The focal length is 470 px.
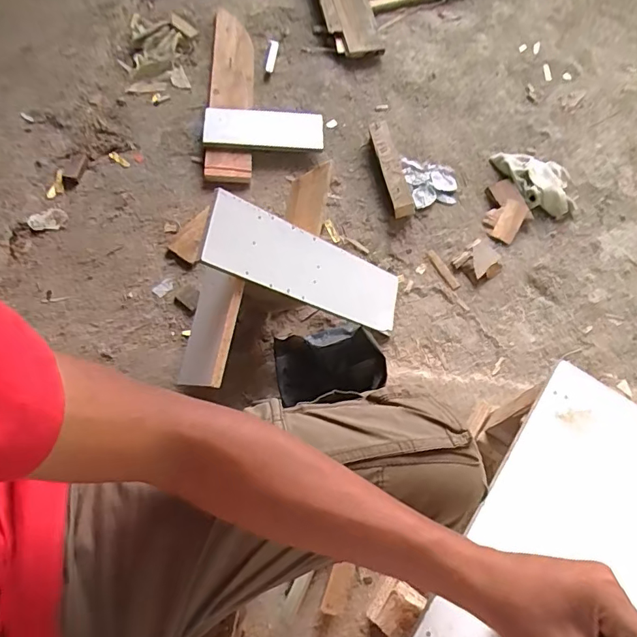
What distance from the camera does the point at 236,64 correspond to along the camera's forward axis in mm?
1213

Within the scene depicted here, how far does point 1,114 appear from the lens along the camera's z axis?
102.0 centimetres

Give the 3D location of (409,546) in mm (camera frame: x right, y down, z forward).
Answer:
(63, 158, 323)

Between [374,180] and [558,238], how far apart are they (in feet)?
1.396

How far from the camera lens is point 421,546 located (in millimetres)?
322

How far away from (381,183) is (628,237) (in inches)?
22.06

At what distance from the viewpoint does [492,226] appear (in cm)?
102.5

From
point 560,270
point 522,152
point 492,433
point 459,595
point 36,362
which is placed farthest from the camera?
point 522,152

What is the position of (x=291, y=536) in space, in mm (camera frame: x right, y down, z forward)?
(-20, 159, 340)

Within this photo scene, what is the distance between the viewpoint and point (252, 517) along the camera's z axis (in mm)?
340

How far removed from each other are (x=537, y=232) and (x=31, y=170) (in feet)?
3.553

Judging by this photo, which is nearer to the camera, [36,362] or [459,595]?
[36,362]

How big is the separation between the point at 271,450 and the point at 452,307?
0.689 meters

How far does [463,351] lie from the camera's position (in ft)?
2.967

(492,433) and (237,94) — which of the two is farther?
(237,94)

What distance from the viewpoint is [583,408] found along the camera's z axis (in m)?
0.586

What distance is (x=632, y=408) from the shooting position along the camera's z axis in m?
0.588

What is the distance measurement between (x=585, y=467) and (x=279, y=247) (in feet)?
1.732

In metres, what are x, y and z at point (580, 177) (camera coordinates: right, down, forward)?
(0.617, -0.332, 1.097)

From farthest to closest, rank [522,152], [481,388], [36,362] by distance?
1. [522,152]
2. [481,388]
3. [36,362]

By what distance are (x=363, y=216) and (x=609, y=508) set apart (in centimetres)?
69.5

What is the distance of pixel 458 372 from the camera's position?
0.878m

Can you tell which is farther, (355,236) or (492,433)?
(355,236)
